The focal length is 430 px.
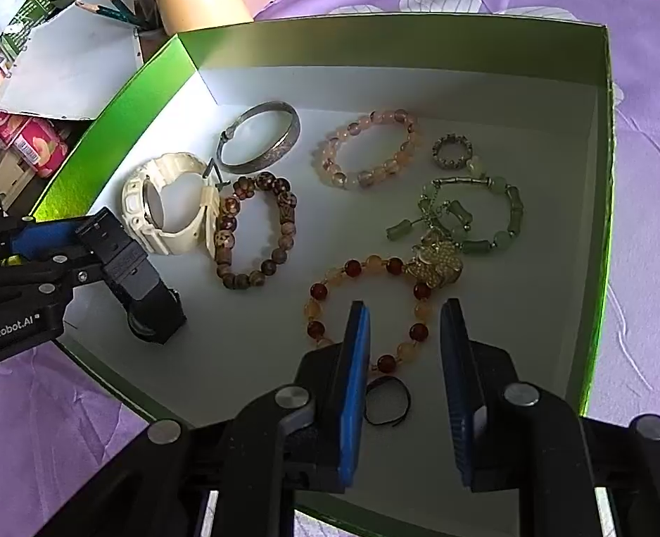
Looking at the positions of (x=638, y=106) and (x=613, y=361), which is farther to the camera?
(x=638, y=106)

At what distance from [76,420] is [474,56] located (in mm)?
302

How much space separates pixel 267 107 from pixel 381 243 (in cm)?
14.5

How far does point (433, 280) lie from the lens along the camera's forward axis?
0.18 m

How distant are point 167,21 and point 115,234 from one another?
7.58 inches

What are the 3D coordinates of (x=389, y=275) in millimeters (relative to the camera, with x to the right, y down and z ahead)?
(27, 3, 198)

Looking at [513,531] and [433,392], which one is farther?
[433,392]

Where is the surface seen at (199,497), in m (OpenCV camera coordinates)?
(-0.027, 0.045, 0.074)

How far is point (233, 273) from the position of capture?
229 mm

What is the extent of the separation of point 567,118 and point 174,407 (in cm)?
24.8

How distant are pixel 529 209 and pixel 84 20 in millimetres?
450

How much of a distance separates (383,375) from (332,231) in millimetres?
80

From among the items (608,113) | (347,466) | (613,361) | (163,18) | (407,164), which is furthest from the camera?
(163,18)

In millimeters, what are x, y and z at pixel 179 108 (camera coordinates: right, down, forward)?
(-113, -110, 287)

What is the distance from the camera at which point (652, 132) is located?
185mm

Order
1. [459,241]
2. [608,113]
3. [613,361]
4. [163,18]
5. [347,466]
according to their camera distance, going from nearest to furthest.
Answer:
[347,466], [608,113], [613,361], [459,241], [163,18]

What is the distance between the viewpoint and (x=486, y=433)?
75 mm

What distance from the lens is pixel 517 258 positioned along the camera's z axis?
179 mm

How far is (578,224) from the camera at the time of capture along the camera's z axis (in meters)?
0.17

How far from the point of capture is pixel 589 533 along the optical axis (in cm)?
4.5

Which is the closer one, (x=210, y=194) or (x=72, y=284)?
(x=72, y=284)

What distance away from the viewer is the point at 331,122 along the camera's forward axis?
0.26 m

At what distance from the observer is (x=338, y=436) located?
0.08 m
